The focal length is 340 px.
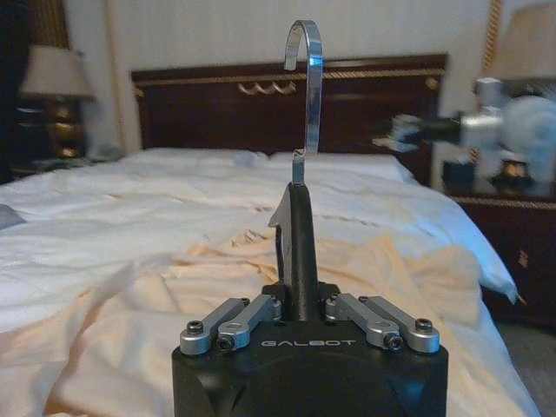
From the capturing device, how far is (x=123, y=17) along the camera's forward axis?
2.29 m

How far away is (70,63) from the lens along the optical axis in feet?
7.42

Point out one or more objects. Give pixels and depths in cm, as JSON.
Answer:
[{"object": "shirt", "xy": [201, 304], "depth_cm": 50.5}]

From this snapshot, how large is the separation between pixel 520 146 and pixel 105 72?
265.1 cm

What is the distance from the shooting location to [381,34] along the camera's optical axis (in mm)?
1825

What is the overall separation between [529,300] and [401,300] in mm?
1298

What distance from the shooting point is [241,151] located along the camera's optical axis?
2.06m

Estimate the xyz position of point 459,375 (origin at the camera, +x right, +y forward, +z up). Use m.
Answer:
(0.206, 0.391, -0.187)

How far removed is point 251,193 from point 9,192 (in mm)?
1078

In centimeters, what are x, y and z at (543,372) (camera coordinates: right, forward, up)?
(97.9, 126.9, -59.3)

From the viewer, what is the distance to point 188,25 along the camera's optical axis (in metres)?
2.15

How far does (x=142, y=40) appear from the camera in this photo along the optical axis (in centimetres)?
228.1

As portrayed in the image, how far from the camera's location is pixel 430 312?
1.678 feet

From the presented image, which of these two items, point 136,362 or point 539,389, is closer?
point 136,362

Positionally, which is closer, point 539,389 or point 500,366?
point 500,366

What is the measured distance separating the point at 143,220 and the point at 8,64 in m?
3.09

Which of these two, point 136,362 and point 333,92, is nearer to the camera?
point 136,362

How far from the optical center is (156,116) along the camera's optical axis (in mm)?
2338
